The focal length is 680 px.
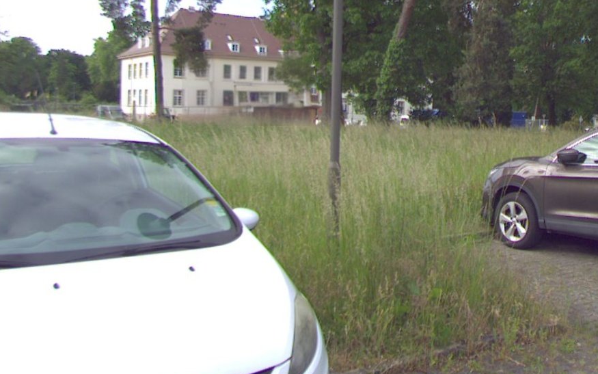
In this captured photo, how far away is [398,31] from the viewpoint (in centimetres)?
3027

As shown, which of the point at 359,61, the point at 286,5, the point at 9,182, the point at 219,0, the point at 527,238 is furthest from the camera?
the point at 219,0

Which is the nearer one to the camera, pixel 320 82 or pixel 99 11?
pixel 320 82

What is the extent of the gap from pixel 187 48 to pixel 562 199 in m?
41.3

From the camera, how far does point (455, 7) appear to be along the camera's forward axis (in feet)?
94.7

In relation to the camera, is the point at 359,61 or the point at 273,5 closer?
the point at 359,61

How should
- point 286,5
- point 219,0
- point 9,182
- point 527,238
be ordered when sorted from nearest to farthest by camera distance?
point 9,182 < point 527,238 < point 286,5 < point 219,0

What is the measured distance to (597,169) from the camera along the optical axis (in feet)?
23.0

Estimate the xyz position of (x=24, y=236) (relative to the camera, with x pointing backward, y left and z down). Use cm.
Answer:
(-478, 170, 29)

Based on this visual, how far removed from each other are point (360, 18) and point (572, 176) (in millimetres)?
25105

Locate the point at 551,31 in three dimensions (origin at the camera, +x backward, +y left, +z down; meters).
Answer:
(-61.59, -24.16, -14.28)

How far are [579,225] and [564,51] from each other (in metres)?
54.7

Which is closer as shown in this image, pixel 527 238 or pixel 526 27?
pixel 527 238

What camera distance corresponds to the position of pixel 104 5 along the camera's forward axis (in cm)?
4599

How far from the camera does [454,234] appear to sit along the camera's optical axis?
8.28 meters

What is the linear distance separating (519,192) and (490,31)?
20.5 metres

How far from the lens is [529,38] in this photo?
6134 cm

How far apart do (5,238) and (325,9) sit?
30.8m

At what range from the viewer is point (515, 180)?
26.2 ft

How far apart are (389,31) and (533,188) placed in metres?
25.3

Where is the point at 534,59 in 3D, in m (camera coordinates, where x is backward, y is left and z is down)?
(-55.16, -20.13, -10.39)

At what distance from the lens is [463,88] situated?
92.8ft

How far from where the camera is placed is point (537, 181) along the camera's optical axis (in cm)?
767
